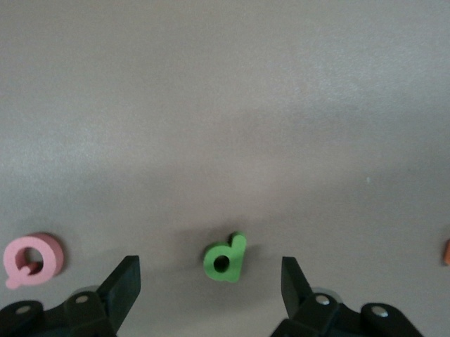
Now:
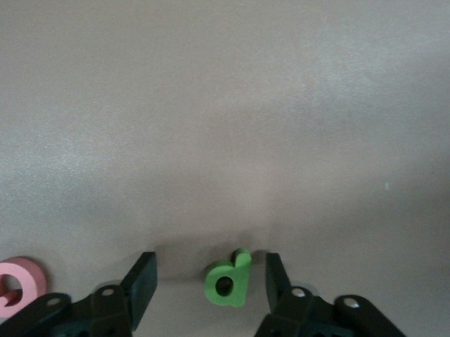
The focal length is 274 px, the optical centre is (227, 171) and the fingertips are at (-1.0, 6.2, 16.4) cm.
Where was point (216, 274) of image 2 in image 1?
[214, 253]
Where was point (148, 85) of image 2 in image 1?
[159, 83]
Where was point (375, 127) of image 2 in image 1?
[359, 127]
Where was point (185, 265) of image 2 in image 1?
[187, 245]
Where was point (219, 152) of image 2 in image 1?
[220, 145]
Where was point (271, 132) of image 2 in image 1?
[267, 129]
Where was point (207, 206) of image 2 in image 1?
[209, 192]
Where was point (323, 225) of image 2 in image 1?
[310, 212]
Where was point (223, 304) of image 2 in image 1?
[219, 280]
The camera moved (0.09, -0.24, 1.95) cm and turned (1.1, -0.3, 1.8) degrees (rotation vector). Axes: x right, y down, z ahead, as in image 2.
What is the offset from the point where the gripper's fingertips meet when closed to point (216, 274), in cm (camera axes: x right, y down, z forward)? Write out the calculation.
Match in image 1: (214, 253)
Lens distortion: small
Corrected for the turn = (214, 253) rotated by (-1.1, 0.3, -1.8) degrees = (218, 259)
Shift in y = 259 - 274 = -15 px
Pixels from centre = 259 - 171 = 88 px
Depth = (focal length × move down - pixels from centre × move ahead) / shift = (274 × (-0.24) - 88 × 1.95) / (-15) = (-65.76 - 171.6) / (-15) = -237.36 / (-15) = 15.8 cm
Right of the camera = (x - centre x) × depth / focal length = (216 - 227) × 15.8 / 274 = -0.6 cm
Down from the camera = (y - centre y) × depth / focal length = (274 - 171) × 15.8 / 274 = 5.9 cm
Offset = (right, down, depth) - fingertips = (-0.6, 5.9, 15.8) - (-1.0, 6.2, 16.4) = (0.4, -0.3, -0.6) cm
Would closing now pinch that exact spot? yes
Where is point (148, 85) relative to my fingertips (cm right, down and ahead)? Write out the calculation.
Match in image 1: (159, 83)
Lens distortion: small, but there's too little parallax to triangulate reliably
Depth by eye ≈ 14.6 cm
Right of the camera = (x - centre x) × depth / focal length = (148 - 227) × 14.6 / 274 = -4.2 cm
Down from the camera = (y - centre y) × depth / focal length = (85 - 171) × 14.6 / 274 = -4.6 cm
Offset = (right, down, depth) - fingertips = (-4.2, -4.6, 14.6) - (-1.0, 6.2, 16.4) = (-3.2, -10.8, -1.8) cm
Would closing now pinch that exact spot? no
